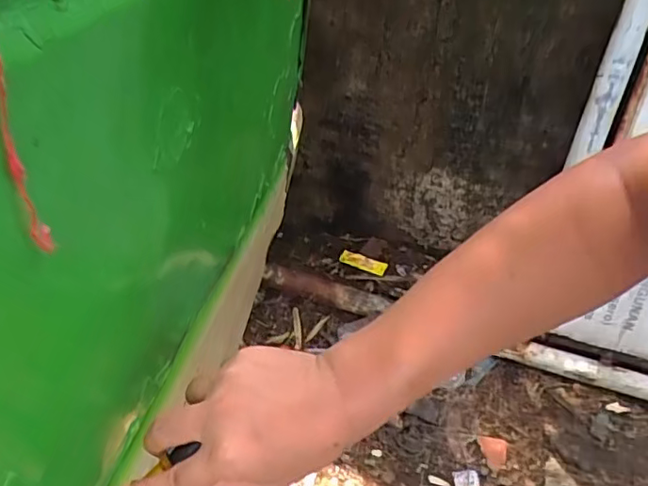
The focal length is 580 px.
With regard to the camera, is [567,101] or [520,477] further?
[567,101]

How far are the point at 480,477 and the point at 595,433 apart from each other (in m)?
0.276

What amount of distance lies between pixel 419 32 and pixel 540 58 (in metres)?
0.278

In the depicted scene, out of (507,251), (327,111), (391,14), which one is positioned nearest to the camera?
(507,251)

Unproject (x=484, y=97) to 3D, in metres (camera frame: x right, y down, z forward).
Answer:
(0.364, -0.330, 1.314)

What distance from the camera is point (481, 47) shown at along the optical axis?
4.041ft

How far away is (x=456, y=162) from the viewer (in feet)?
4.645

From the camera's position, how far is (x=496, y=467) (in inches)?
45.38

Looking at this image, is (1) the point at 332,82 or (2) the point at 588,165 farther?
(1) the point at 332,82

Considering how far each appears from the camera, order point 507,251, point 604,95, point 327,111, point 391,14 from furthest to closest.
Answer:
point 327,111 → point 391,14 → point 604,95 → point 507,251

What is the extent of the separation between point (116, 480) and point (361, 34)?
112.3 cm

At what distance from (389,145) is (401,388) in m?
1.144

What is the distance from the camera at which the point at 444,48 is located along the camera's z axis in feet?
4.097

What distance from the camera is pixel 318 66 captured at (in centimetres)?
135.3

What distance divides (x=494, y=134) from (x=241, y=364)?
3.721 ft

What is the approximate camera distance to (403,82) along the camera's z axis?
133.5cm

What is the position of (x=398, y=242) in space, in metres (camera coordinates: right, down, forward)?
(0.201, -0.001, 1.558)

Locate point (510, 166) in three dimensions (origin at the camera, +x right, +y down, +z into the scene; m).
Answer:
(0.446, -0.183, 1.383)

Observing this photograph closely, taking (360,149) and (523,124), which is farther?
(360,149)

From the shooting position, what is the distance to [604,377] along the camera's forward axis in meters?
1.274

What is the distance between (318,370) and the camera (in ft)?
1.184

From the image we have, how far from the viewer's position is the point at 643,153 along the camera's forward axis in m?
0.322

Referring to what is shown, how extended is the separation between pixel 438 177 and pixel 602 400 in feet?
2.053
